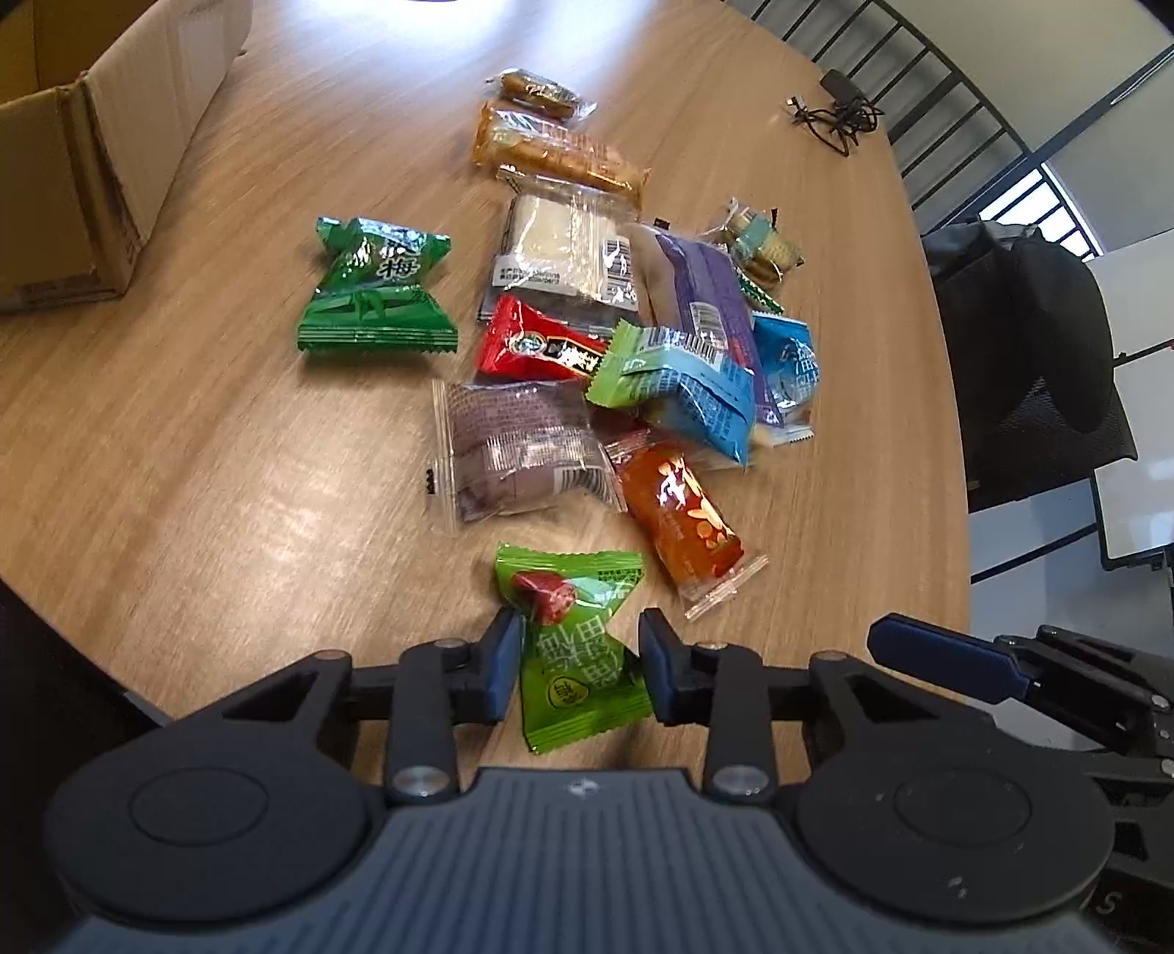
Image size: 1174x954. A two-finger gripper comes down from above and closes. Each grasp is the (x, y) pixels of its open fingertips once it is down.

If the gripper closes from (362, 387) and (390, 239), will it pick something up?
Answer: Yes

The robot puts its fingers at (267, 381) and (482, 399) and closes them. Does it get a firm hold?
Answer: No

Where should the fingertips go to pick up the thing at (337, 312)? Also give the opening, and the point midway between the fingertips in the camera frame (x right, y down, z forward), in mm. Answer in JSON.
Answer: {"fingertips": [[290, 290], [451, 299]], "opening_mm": 64, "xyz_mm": [-79, -75, 186]}

